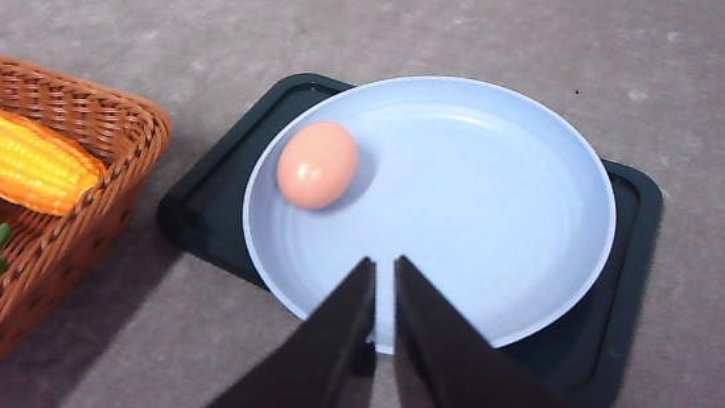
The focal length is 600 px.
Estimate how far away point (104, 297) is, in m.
0.323
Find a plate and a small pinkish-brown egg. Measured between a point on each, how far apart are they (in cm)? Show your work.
Plate: pixel (478, 185), depth: about 35.7 cm
Small pinkish-brown egg: pixel (316, 165), depth: about 33.0 cm
Gap across the image: about 9.5 cm
Depth gap = 35.7 - 33.0 = 2.7 cm
Distance = sqrt(gap across the image^2 + depth gap^2) = sqrt(9.5^2 + 2.7^2) = 9.9 cm
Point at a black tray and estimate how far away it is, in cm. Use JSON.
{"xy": [577, 355], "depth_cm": 28.4}
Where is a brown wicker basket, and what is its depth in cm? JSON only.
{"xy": [120, 126], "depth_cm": 34.9}
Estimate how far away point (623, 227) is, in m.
0.337
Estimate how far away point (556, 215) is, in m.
0.334
